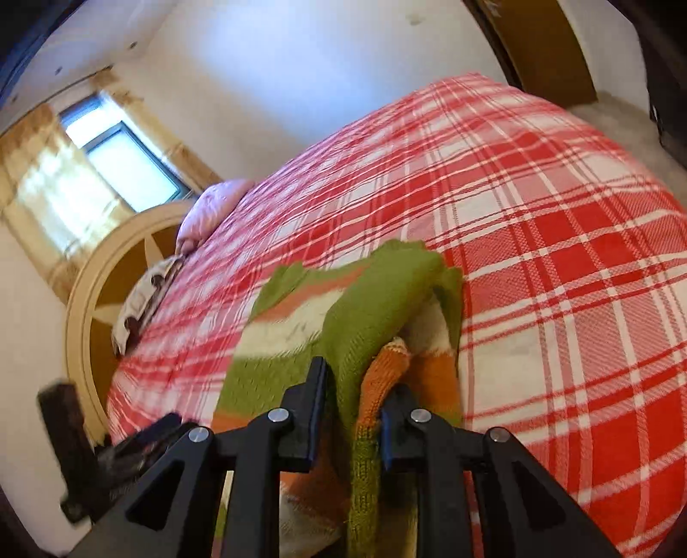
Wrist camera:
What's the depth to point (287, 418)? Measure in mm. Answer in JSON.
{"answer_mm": 72}
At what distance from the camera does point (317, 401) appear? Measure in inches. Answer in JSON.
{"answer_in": 3}
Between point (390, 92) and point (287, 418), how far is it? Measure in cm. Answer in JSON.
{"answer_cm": 217}
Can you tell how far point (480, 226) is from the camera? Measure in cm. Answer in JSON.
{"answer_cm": 21}
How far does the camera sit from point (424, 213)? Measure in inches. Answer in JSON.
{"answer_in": 11}
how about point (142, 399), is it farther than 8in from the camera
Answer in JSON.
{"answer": true}
